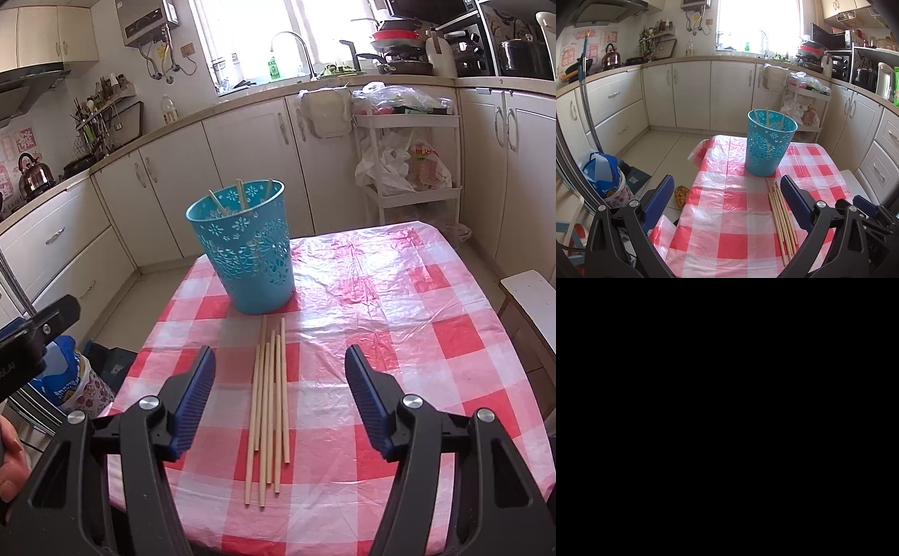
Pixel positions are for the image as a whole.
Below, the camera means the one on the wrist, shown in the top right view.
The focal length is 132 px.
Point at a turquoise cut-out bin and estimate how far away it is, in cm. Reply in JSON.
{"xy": [768, 145], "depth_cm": 29.0}
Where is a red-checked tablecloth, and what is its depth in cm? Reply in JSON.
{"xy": [727, 214], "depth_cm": 25.2}
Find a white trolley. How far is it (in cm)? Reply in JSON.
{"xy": [805, 102], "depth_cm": 80.6}
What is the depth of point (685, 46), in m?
1.278
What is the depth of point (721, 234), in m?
0.208
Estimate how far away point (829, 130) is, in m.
0.926
